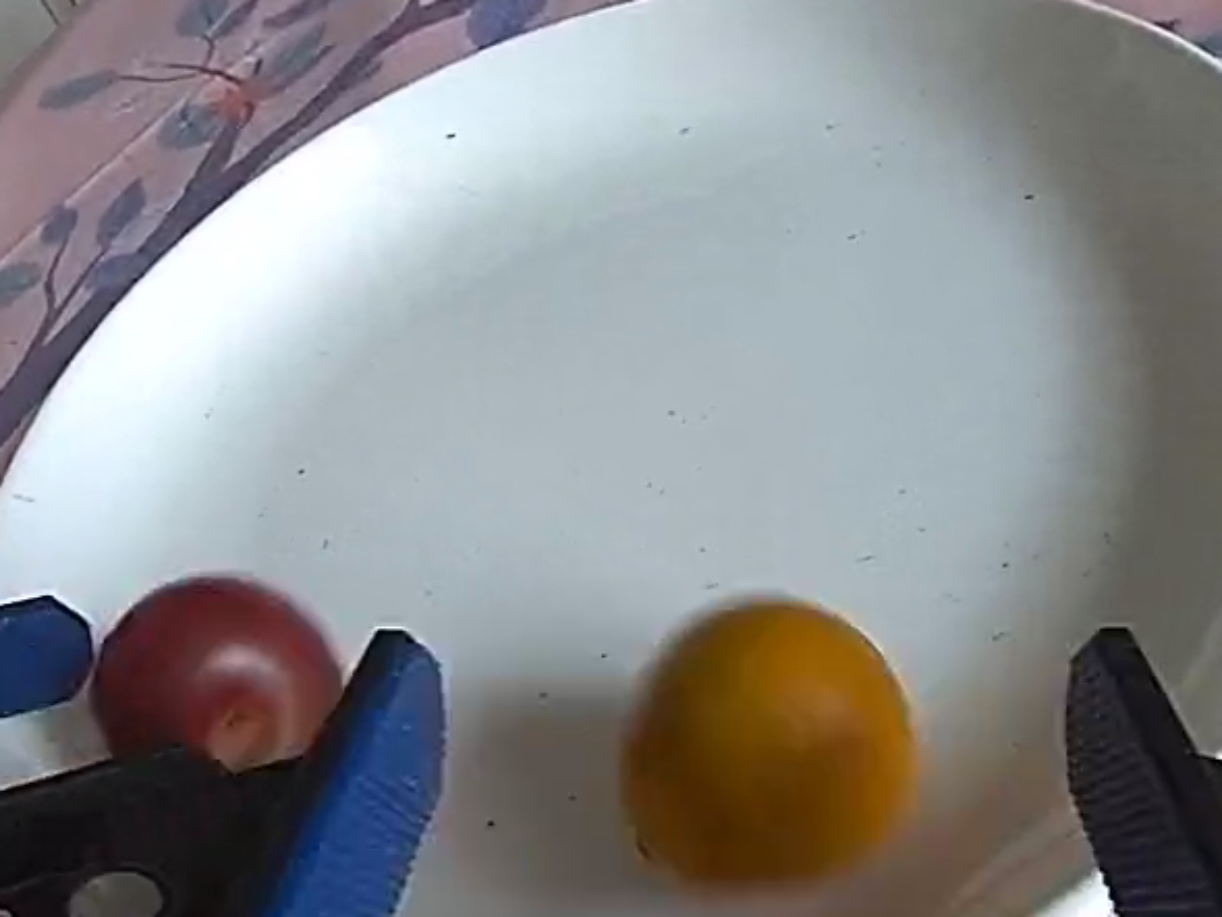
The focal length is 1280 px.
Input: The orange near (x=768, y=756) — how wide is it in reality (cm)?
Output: 3.6 centimeters
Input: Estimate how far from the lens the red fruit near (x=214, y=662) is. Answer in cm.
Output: 17.0 centimeters
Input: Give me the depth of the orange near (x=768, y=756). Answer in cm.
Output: 14.8 centimeters
